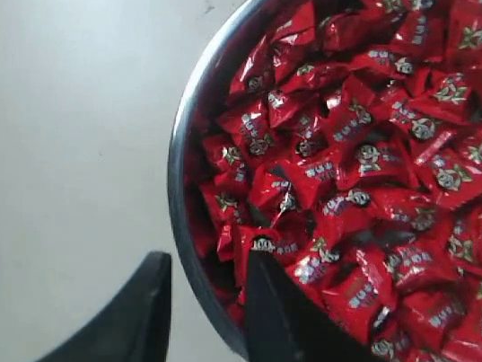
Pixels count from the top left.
Question: Compute the x-y correction (end-effector frame, no approach) needed to point the gripper at the bowl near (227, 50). Roughly is fine.
Answer: Right: 0.01 m; up: 0.05 m

